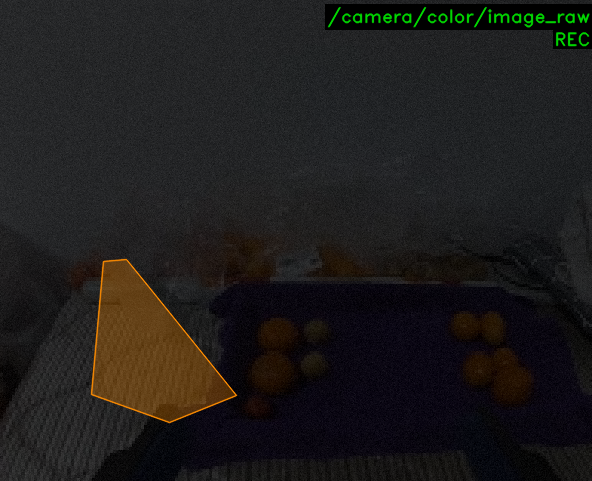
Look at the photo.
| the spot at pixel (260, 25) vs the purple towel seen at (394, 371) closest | The purple towel seen at (394, 371) |
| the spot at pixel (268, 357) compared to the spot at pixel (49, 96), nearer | The spot at pixel (268, 357) |
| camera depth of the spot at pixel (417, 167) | 0.516 m |
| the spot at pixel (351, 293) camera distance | 0.458 m |
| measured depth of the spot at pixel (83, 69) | 0.491 m |
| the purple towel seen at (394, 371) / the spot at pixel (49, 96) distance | 0.600 m |
